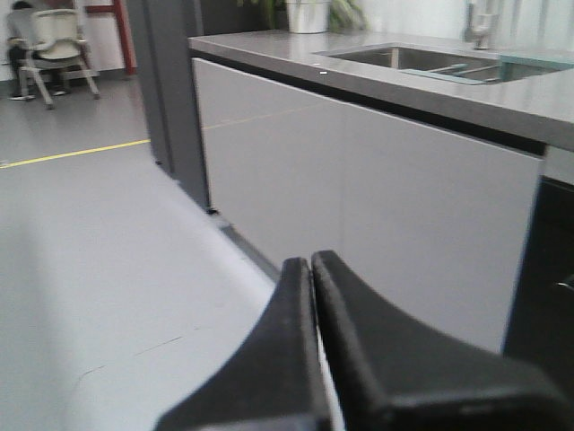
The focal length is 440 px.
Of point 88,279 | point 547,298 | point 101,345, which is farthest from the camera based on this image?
point 88,279

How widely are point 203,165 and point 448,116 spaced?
142.3cm

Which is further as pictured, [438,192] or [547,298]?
[438,192]

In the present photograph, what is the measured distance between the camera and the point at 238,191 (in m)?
1.728

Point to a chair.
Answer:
[54,50]

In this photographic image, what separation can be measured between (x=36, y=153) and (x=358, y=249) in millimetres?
2659

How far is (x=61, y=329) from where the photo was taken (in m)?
1.456

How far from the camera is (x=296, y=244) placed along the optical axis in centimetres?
140.8

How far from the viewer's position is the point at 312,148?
46.82 inches

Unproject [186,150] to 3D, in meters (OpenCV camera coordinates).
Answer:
(-0.444, -0.232, 2.186)

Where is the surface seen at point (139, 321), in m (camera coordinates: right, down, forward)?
(-0.453, 0.410, 1.470)

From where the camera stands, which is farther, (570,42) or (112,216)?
(112,216)

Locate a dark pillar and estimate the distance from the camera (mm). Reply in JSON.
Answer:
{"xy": [170, 90], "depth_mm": 2151}

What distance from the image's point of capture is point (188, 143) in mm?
2128

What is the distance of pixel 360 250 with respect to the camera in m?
1.109

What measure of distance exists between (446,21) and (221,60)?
794mm

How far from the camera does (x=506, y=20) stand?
1.204 metres

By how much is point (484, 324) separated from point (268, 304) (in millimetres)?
846

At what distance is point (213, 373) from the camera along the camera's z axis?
1.266 m
